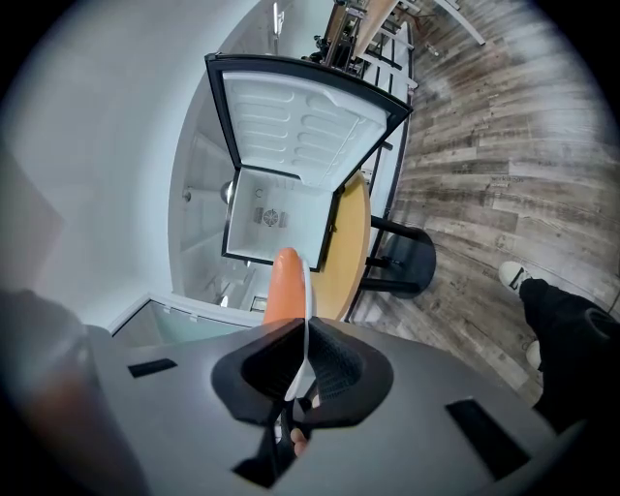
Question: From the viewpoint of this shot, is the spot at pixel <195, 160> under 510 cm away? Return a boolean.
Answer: True

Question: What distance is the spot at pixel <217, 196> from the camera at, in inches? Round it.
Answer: 131 in.

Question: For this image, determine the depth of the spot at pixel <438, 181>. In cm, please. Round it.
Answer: Approximately 78 cm.

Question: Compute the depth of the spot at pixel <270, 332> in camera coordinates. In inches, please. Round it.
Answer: 3 in, roughly.

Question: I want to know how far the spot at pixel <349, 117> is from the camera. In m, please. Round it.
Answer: That's 0.27 m.

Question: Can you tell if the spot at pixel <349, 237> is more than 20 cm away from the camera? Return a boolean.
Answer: True

